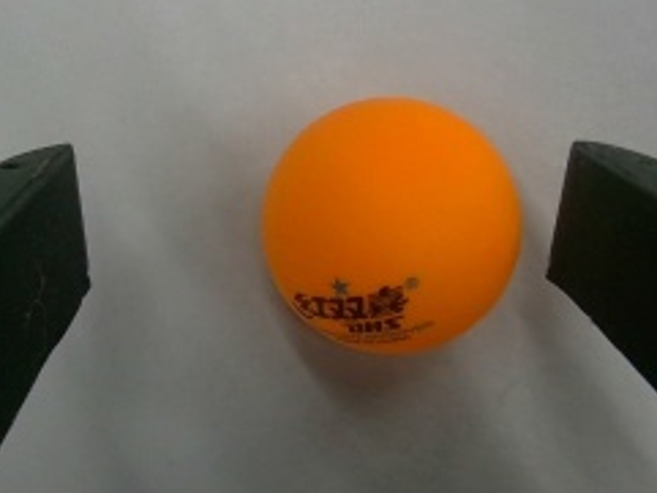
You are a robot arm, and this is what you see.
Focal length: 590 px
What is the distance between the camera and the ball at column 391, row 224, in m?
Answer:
0.078 meters
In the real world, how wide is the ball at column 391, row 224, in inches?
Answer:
1.5 inches
